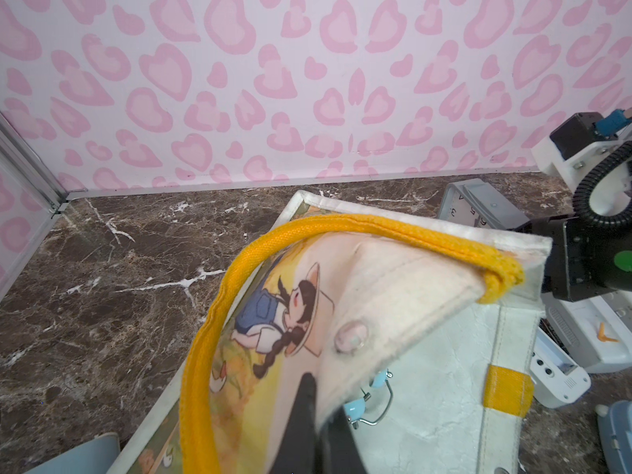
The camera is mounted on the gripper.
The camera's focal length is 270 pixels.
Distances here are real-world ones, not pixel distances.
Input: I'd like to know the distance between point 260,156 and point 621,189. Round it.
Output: 49 cm
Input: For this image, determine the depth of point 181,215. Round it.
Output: 48 cm
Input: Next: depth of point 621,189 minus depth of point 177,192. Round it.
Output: -32 cm
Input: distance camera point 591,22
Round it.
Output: 42 cm
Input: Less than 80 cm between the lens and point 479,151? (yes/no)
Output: Yes
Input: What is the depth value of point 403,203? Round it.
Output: 50 cm
